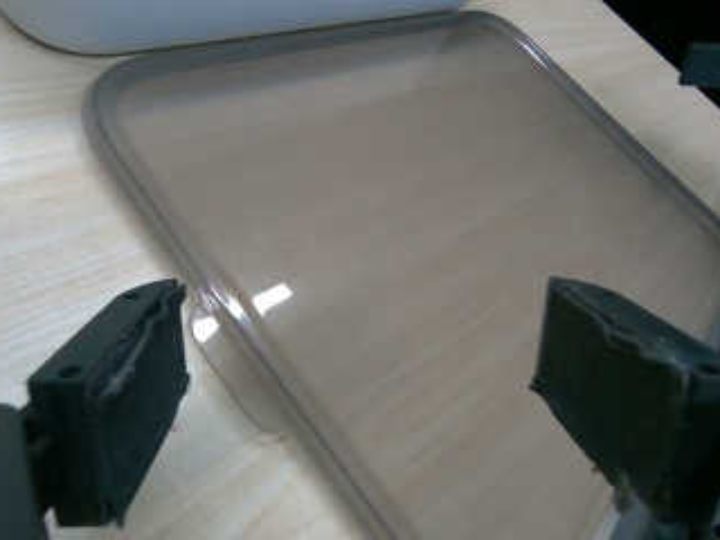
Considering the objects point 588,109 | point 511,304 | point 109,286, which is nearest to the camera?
point 109,286

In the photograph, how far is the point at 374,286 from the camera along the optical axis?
0.590ft

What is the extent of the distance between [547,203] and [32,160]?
0.753 ft

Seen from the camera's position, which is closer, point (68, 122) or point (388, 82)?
point (68, 122)

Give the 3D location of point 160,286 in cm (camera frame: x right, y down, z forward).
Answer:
(-3.7, 0.3, 8.9)

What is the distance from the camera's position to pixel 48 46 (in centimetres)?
17.0

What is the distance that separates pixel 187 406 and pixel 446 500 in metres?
0.082

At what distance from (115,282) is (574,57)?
0.378m

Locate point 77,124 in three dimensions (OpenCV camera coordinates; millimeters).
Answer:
(-96, -49, 159)

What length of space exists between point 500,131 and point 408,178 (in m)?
0.087

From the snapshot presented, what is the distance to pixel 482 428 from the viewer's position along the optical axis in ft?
0.555

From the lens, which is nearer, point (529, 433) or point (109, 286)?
point (109, 286)

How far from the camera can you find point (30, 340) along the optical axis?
0.120 m

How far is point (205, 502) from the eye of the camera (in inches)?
4.71

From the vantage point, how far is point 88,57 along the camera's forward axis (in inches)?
6.90

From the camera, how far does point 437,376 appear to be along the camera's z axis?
17.2 cm

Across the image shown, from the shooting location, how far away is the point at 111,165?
157 millimetres
